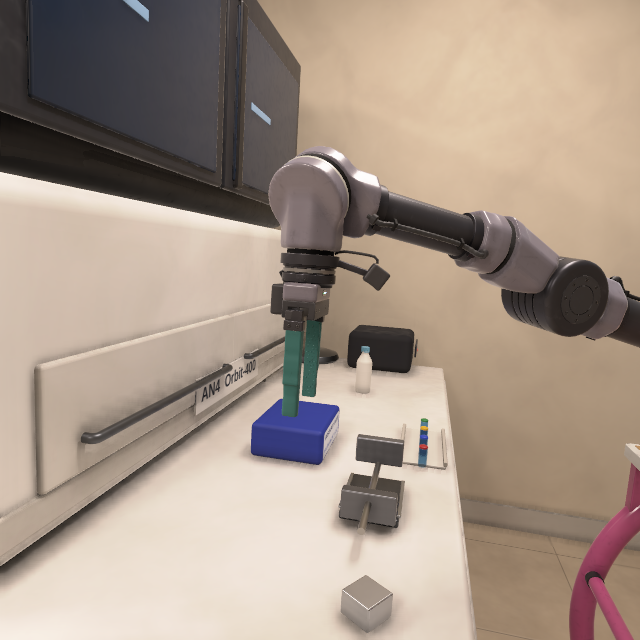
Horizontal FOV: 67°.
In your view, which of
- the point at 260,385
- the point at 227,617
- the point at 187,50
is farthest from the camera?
the point at 260,385

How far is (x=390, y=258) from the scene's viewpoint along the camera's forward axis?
247.8 centimetres

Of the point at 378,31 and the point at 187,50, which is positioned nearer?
the point at 187,50

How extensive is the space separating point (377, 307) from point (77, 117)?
1.885 m

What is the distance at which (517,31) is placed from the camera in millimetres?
2227

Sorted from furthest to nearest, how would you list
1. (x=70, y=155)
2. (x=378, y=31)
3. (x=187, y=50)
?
(x=378, y=31)
(x=187, y=50)
(x=70, y=155)

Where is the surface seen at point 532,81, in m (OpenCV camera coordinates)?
(0.989, -1.110, 2.238)

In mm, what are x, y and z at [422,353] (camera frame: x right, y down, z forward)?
(533, 174, 2499)

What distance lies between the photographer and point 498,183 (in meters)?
2.322

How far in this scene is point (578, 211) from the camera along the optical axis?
2259 millimetres

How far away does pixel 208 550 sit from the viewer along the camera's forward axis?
0.842m

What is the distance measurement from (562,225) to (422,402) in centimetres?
118.2

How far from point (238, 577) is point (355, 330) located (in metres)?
1.570

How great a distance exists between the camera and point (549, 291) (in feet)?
2.094

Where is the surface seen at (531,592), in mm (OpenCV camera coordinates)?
(886, 1141, 2014)

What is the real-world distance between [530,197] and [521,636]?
184.7 cm

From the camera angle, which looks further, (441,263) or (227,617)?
(441,263)

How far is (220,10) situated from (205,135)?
13.08 inches

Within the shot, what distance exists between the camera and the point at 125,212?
0.961m

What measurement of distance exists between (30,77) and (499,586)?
2.323 meters

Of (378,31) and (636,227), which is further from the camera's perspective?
(378,31)

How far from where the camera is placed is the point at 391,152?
2.415 metres

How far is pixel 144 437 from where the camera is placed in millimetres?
1075
